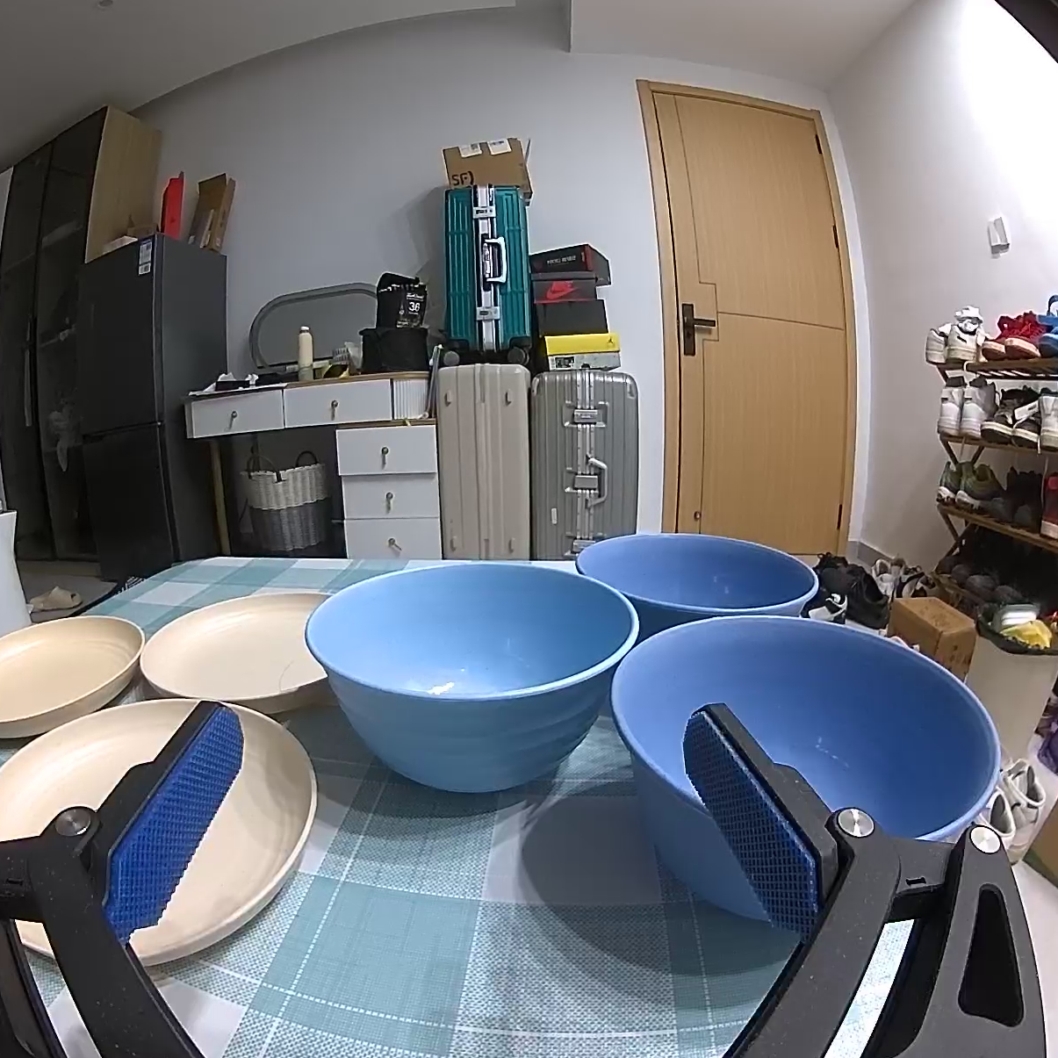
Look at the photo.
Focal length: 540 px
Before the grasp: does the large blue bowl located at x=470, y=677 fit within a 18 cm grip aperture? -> Yes
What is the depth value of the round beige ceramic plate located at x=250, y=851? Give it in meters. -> It's roughly 0.217 m from the lens.
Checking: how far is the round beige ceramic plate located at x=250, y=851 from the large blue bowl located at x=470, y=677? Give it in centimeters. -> About 18.8 cm.
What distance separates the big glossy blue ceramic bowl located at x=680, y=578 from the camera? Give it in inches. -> 16.9 in from the camera.
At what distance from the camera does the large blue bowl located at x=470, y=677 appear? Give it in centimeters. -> Roughly 35.9 cm from the viewpoint.
